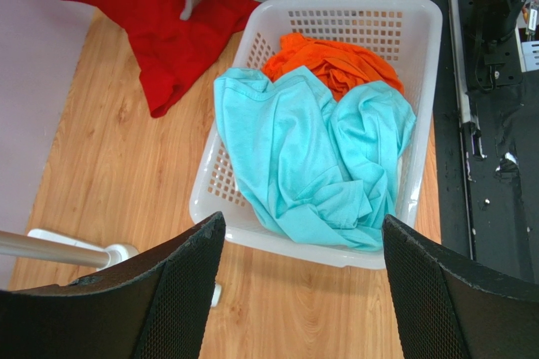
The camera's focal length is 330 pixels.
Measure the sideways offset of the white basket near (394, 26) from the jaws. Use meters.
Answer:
Right 0.123 m
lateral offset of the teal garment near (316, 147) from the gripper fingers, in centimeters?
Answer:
Right 1.3 cm
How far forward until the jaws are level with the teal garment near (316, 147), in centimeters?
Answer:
19.8 cm
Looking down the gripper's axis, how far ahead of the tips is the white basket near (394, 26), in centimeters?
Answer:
38.0 cm
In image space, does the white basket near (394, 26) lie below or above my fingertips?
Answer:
Above
